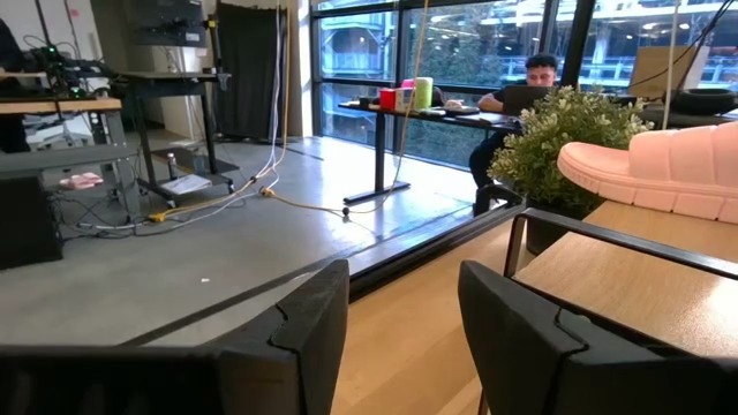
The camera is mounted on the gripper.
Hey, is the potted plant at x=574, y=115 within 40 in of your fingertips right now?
Yep

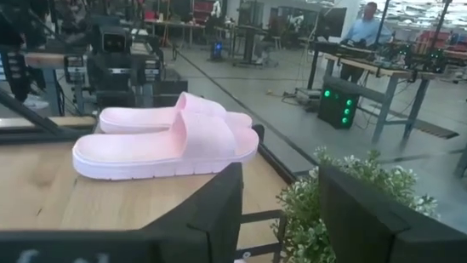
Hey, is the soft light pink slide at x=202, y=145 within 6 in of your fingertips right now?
Nope

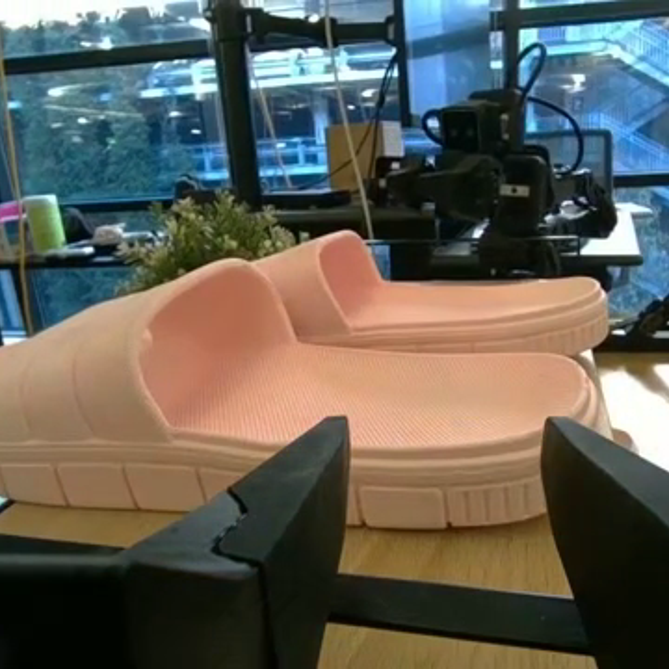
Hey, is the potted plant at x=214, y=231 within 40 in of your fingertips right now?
Yep

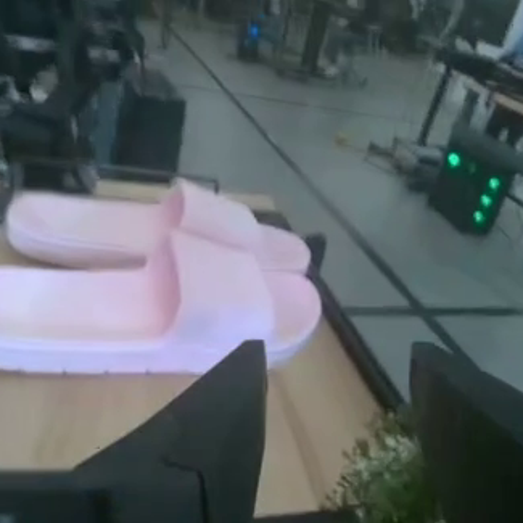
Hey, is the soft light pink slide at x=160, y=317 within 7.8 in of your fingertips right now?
Nope

